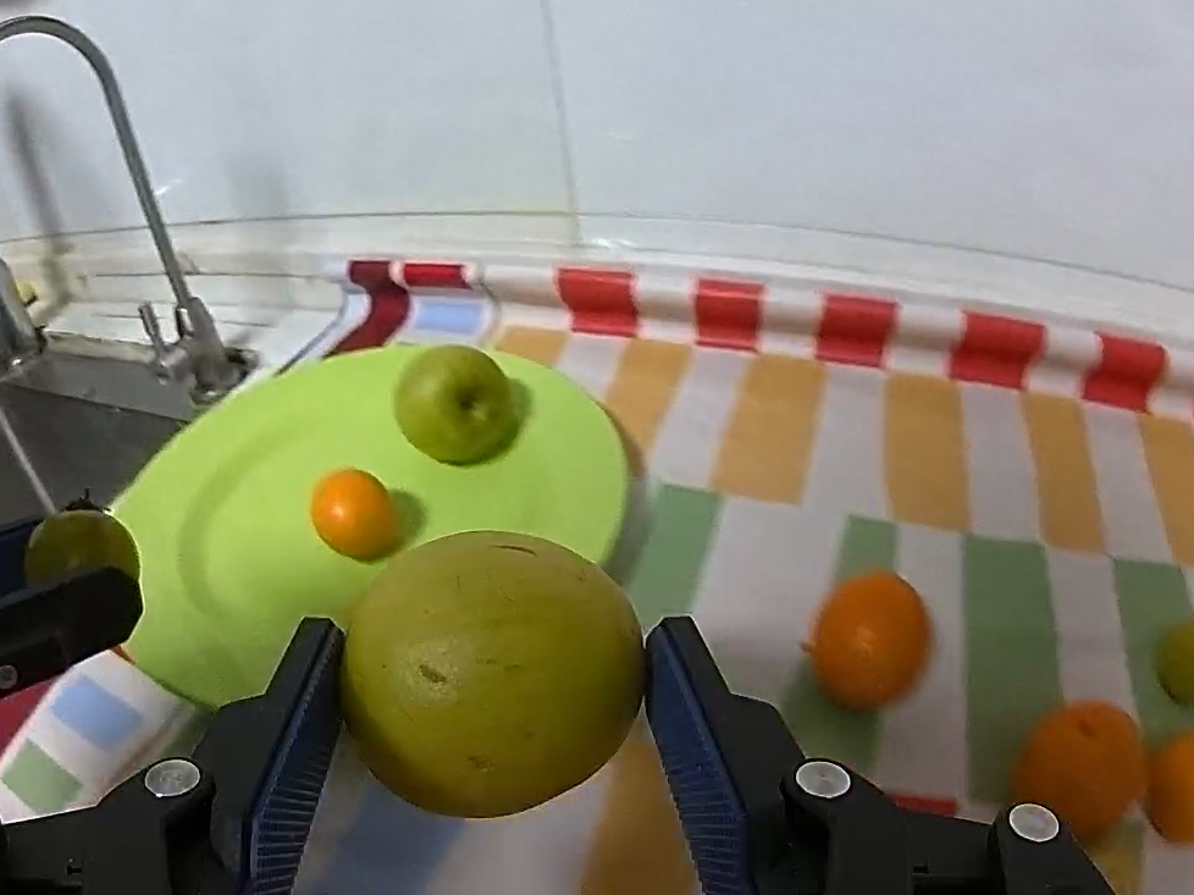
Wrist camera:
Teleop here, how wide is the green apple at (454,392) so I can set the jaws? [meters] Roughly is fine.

0.05 meters.

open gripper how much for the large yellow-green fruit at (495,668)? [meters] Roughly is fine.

0.05 meters.

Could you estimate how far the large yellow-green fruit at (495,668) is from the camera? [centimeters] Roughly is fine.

10 centimeters.

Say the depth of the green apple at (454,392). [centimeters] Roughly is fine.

31 centimeters.

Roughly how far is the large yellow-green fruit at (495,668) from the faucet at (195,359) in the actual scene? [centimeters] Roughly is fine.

39 centimeters.

